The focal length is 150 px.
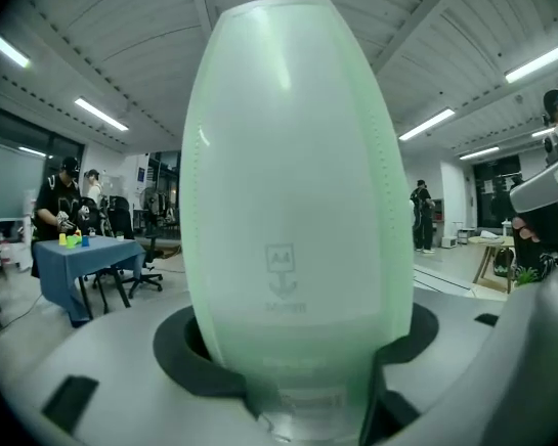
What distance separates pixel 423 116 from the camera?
5.838 ft

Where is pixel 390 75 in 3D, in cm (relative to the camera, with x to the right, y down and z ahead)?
(146.8, -198.7, 119.6)

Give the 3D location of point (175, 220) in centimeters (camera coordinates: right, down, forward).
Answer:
(-278.0, -1.6, 384.4)

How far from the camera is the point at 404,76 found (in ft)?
3.674

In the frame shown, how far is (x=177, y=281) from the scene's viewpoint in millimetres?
2017

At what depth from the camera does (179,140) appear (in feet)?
10.716

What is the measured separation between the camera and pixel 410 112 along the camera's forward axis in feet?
5.918

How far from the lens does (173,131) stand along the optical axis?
2938mm

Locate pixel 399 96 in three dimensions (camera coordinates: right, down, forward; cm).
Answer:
(190.6, -201.0, 153.7)

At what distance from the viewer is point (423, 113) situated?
169.8 cm

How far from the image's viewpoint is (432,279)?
1.072ft

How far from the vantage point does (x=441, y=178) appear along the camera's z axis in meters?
2.611
